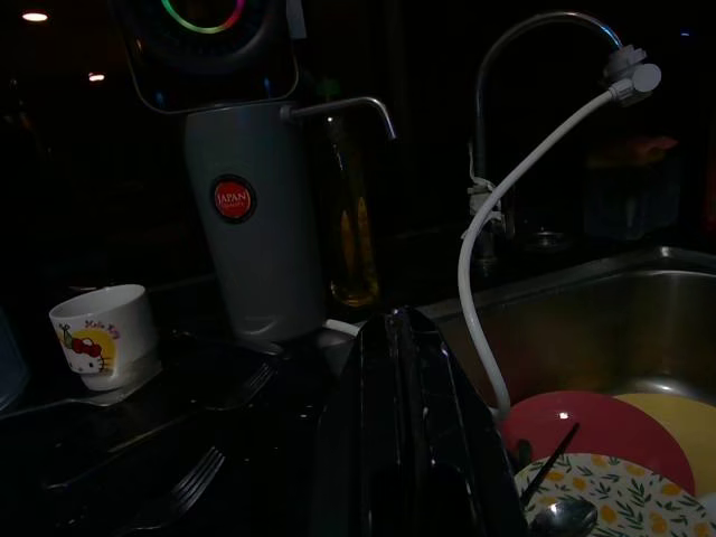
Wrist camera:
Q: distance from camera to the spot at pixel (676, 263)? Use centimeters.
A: 61.6 centimeters
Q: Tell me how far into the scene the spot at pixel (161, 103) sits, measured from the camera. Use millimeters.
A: 413 millimeters
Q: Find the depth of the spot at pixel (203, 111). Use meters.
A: 0.414 meters
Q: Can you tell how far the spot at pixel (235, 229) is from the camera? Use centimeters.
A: 44.4 centimeters
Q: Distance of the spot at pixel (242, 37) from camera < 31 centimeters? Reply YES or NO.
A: NO
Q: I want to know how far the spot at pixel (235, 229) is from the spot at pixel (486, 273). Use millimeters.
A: 342 millimeters
